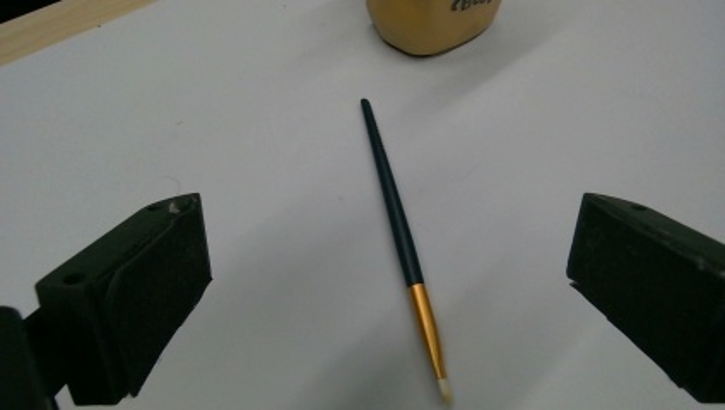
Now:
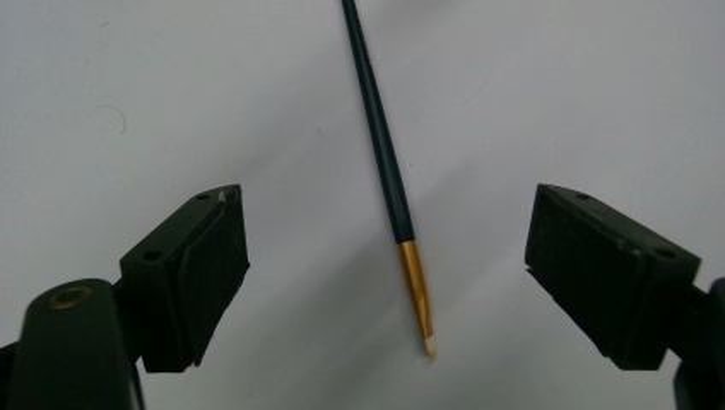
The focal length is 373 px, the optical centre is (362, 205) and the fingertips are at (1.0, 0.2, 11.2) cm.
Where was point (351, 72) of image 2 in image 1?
[369, 156]
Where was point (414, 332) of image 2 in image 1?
[427, 375]
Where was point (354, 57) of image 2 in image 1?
[372, 146]
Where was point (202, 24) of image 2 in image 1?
[254, 125]
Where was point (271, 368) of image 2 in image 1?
out of view
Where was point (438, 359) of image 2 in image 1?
[455, 403]
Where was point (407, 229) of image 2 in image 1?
[417, 274]
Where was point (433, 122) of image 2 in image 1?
[438, 191]
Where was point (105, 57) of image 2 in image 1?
[174, 144]
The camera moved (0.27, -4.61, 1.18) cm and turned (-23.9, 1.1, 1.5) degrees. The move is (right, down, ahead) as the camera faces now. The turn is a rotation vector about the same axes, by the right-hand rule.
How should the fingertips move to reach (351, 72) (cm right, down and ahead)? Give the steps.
Match in image 1: (369, 156)
Lens distortion: small
Without the rotation = (369, 156) rotated by (23.9, -1.1, -1.5) degrees = (358, -23)
Shift in y = -23 - 72 = -95 px
Pixels from centre = -23 - 205 = -228 px
Depth = (focal length · move down - pixels from centre · move ahead) / shift = (373 · (-4.61) - (-228) · 1.18) / (-95) = (-1719.53 - (-269.04)) / (-95) = -1450.49 / (-95) = 15.3 cm
Right of the camera = (x - centre x) · depth / focal length = (351 - 362) · 15.3 / 373 = -0.5 cm
Down from the camera = (y - centre y) · depth / focal length = (72 - 205) · 15.3 / 373 = -5.5 cm
Offset = (right, down, depth) - fingertips = (-0.5, -5.5, 15.3) - (1.0, 0.2, 11.2) = (-1.5, -5.7, 4.1) cm
Between the fingers? no
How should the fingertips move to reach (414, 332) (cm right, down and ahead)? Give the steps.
Match in image 1: (427, 375)
Lens distortion: small
Without the rotation = (427, 375) rotated by (23.9, -1.1, -1.5) degrees = (416, 207)
Shift in y = 207 - 332 = -125 px
Pixels from centre = 207 - 205 = 2 px
Depth = (focal length · move down - pixels from centre · move ahead) / shift = (373 · (-4.61) - 2 · 1.18) / (-125) = (-1719.53 - 2.36) / (-125) = -1721.89 / (-125) = 13.8 cm
Right of the camera = (x - centre x) · depth / focal length = (414 - 362) · 13.8 / 373 = 1.9 cm
Down from the camera = (y - centre y) · depth / focal length = (332 - 205) · 13.8 / 373 = 4.7 cm
Offset = (right, down, depth) - fingertips = (1.9, 4.7, 13.8) - (1.0, 0.2, 11.2) = (0.9, 4.5, 2.6) cm
Between the fingers? no
